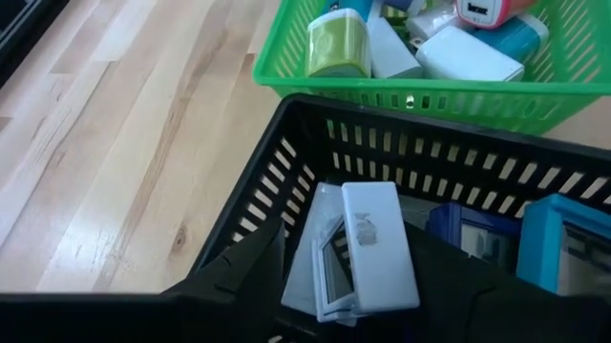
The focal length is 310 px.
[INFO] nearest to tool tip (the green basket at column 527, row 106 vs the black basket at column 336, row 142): The black basket.
